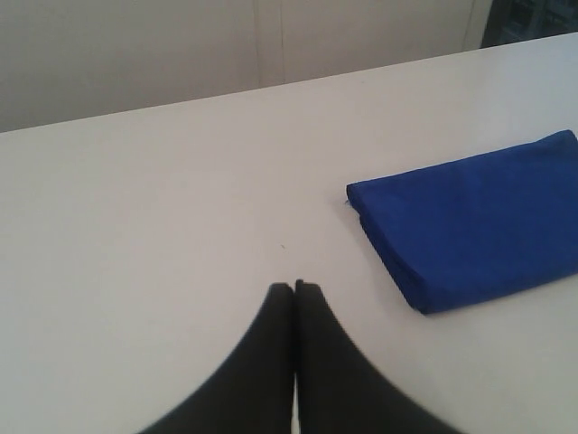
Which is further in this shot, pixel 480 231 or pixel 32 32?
pixel 32 32

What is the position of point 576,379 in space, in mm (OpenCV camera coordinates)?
(218, 137, 337)

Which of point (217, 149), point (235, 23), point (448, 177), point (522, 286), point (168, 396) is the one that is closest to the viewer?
point (168, 396)

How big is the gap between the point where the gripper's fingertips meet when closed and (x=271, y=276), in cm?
30.8

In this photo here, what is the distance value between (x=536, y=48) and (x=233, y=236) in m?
0.707

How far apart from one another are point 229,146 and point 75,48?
283 millimetres

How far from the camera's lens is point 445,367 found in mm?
349

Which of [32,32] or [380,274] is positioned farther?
[32,32]

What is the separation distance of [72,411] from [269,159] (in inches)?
13.67

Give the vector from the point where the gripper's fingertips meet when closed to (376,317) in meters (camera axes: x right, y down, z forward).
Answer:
(0.075, 0.073, 0.266)

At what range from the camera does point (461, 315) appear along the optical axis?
0.385 m

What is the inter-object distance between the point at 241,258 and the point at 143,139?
274mm

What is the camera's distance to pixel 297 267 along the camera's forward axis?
433 mm

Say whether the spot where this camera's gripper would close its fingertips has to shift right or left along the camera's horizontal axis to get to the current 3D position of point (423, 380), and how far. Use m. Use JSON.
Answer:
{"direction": "right", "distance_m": 0.102}

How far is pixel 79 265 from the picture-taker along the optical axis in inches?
17.42

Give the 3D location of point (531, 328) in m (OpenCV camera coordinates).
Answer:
(0.203, 0.109, 0.373)

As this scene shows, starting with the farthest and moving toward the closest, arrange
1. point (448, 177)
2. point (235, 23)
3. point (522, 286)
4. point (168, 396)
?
point (235, 23), point (448, 177), point (522, 286), point (168, 396)

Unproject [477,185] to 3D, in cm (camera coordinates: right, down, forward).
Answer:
(21.1, -1.2, 49.7)

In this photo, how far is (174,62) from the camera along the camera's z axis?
719mm

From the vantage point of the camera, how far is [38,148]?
0.610m

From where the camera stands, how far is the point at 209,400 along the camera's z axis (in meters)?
0.067

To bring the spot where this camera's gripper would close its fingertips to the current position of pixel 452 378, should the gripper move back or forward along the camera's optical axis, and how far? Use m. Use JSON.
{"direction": "forward", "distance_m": 0.222}

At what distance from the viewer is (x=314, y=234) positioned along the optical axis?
18.37 inches

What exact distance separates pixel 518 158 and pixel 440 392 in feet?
1.049

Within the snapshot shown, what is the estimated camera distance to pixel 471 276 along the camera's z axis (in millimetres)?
397

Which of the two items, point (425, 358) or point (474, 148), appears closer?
point (425, 358)

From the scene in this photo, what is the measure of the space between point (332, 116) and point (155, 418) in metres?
0.462
